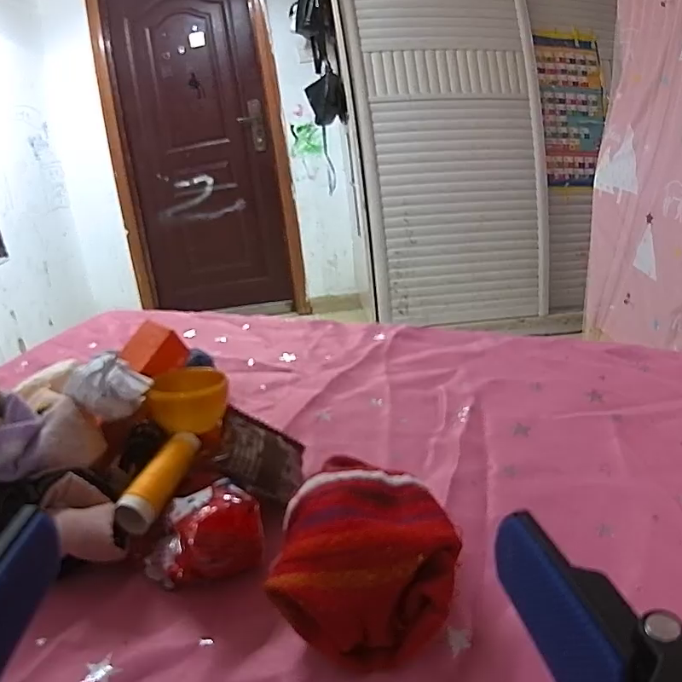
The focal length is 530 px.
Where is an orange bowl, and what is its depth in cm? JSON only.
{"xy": [191, 398], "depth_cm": 23.9}
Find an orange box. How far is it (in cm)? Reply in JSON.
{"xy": [161, 347], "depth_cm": 26.9}
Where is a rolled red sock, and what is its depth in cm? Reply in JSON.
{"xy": [366, 575], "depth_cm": 14.7}
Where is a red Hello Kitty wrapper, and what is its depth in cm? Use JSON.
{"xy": [216, 540], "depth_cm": 18.0}
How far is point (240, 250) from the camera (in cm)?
272.6
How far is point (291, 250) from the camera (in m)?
2.65
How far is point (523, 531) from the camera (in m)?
0.10
